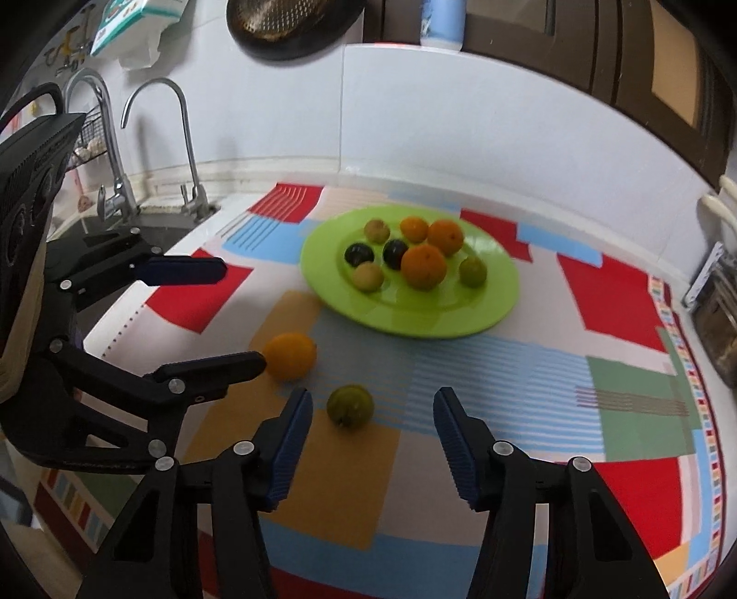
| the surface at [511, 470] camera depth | 64 mm |
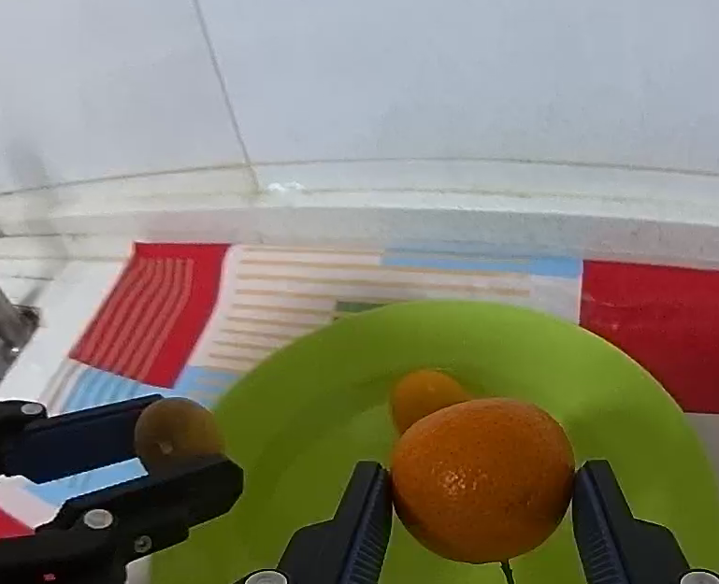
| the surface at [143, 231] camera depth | 376 mm |
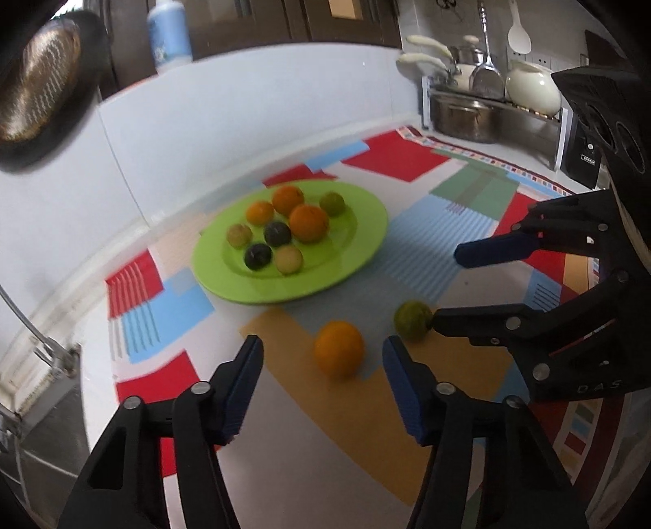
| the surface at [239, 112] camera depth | 306 mm |
